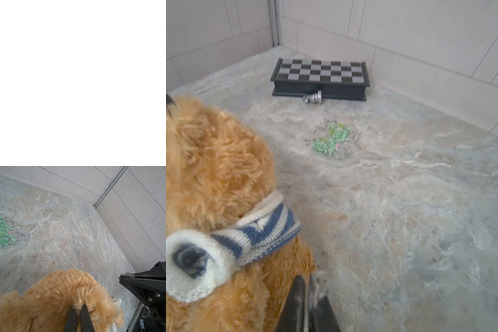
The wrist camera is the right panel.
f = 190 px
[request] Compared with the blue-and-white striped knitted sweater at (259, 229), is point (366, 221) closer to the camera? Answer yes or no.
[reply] No.
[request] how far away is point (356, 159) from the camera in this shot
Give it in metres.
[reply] It's roughly 0.382 m from the lens.
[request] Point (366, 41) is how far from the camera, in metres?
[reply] Depth: 0.564 m.
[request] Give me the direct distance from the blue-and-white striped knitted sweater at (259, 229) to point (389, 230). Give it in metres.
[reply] I get 0.230 m.
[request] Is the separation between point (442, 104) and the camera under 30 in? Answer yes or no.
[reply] Yes.
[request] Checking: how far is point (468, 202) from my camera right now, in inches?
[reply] Depth: 13.8 in.
